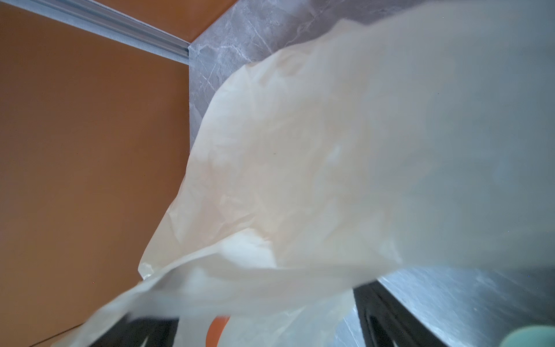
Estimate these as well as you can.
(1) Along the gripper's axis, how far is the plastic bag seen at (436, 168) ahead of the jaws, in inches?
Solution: Around 3.4 inches
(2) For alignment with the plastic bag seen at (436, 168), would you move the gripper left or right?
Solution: Right
